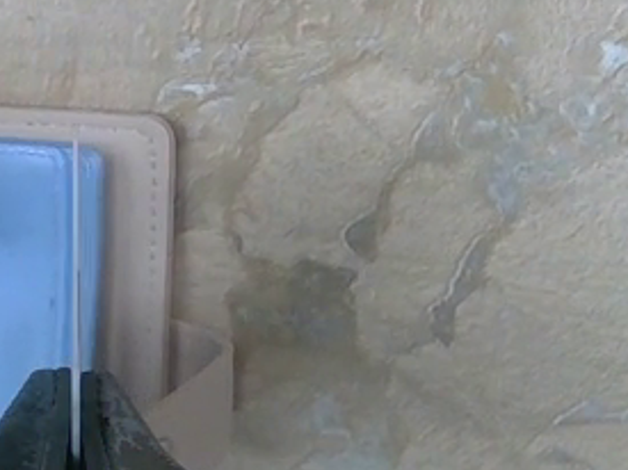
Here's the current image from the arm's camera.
(1) How far does the point at column 405, row 211 lie from the point of view of this shot?
Options: 12 inches | 7 inches
Solution: 7 inches
(2) Checking: how far is the point at column 179, row 149 from my camera right now?
Options: 59 inches | 30 inches | 15 inches | 7 inches
Solution: 7 inches
(3) Has the point at column 37, row 290 got more than 3 inches of space between it and the camera?
Options: Yes | No
Solution: Yes
(4) In this photo, does the point at column 608, row 12 lie less than 4.5 inches from the point the shot was taken from?
Options: No | Yes
Solution: No
(5) What's the range from the camera to the point at column 126, row 17?
Options: 13 inches | 2 inches | 4 inches | 7 inches
Solution: 7 inches
(6) Give the depth of the point at column 23, row 71 relative to the camera.
Options: 4 inches | 7 inches
Solution: 7 inches
